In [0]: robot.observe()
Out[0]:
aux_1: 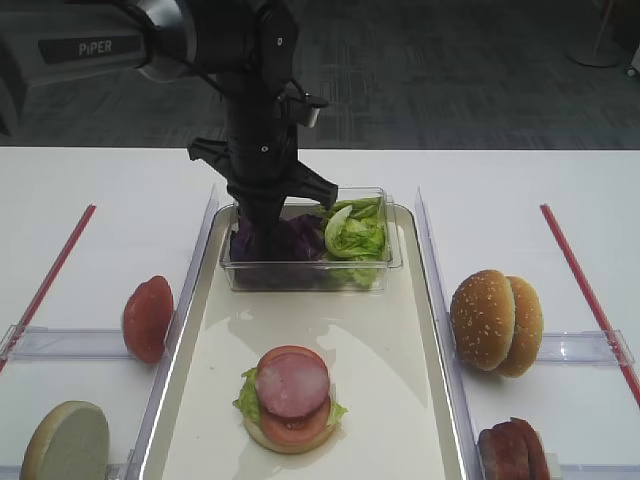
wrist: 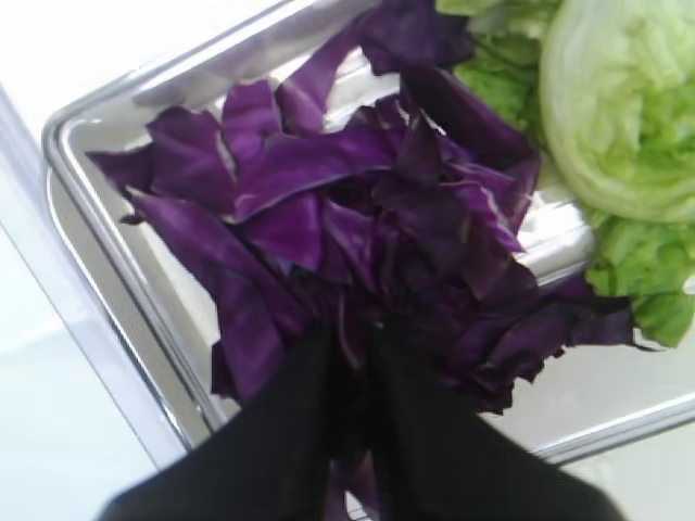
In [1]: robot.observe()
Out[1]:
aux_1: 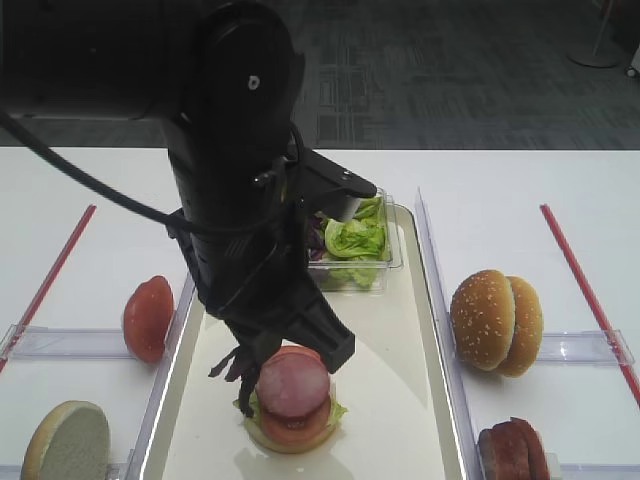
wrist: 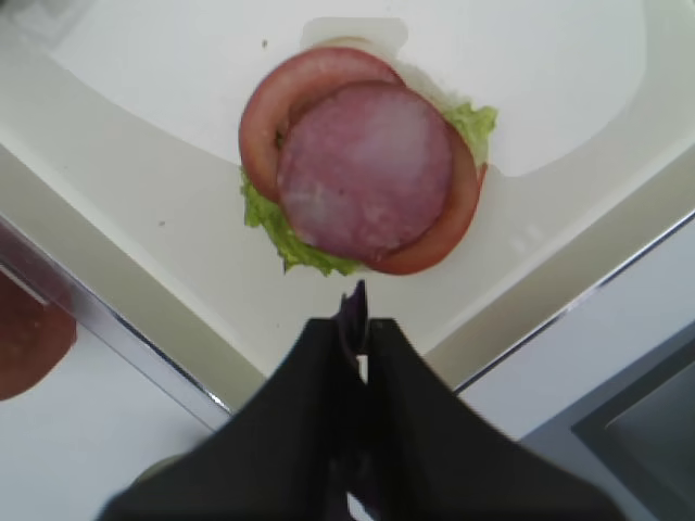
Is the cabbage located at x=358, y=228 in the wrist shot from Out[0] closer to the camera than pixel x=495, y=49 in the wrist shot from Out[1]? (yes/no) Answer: Yes.
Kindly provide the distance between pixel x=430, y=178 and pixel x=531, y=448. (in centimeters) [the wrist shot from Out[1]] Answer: About 16.4 cm.
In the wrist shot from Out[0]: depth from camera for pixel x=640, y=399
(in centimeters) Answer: About 18.6 cm.
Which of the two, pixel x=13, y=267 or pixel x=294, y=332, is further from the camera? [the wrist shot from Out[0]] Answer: Pixel x=13, y=267.
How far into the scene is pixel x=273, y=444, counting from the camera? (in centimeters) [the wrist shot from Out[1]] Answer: About 6.9 cm.
